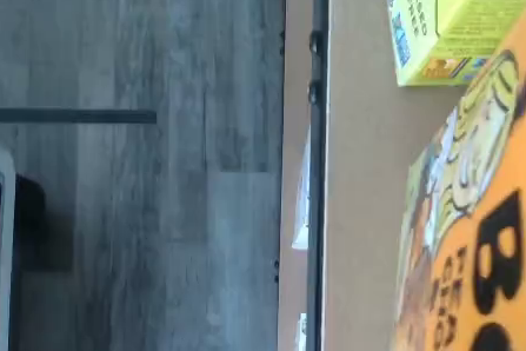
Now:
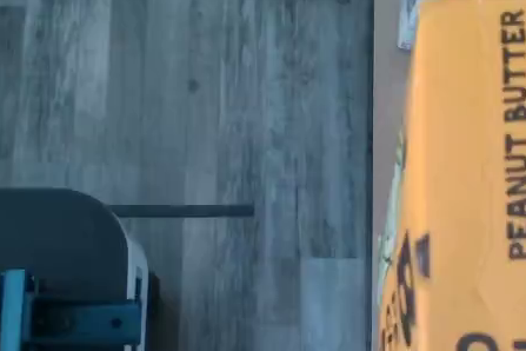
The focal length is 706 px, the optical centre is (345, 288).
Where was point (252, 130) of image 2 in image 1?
[155, 27]
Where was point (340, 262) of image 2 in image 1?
[251, 176]
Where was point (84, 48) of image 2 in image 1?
out of view
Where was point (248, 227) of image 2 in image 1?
[150, 136]
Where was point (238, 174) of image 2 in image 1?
[139, 77]
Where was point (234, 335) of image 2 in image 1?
[135, 252]
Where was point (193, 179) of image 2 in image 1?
[88, 80]
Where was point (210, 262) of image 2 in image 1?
[107, 172]
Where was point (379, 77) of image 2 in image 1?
out of view
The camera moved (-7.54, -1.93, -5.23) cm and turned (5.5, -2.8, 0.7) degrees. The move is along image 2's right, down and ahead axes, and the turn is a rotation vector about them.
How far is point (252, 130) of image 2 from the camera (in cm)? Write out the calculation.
In image 1: (155, 27)
Lens distortion: small
With the camera's turn undone = (155, 27) rotated by (-5.5, 2.8, -0.7) degrees = (194, 106)
Shift in x = 194 − 252 = -58 px
Pixels from centre = 194 − 345 = -151 px
Depth = (focal length × move right − pixels from centre × move ahead) / shift = (706 × (-7.54) − (-151) × (-5.23)) / (-58) = (-5323.24 − 789.73) / (-58) = -6112.97 / (-58) = 105.4 cm
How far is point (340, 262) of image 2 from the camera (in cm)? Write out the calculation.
In image 1: (251, 176)
Lens distortion: small
With the camera's turn undone = (251, 176) rotated by (-5.5, 2.8, -0.7) degrees = (286, 246)
Shift in x = 286 − 340 = -54 px
Pixels from centre = 286 − 345 = -59 px
Depth = (focal length × move right − pixels from centre × move ahead) / shift = (706 × (-7.54) − (-59) × (-5.23)) / (-54) = (-5323.24 − 308.57) / (-54) = -5631.81 / (-54) = 104.3 cm
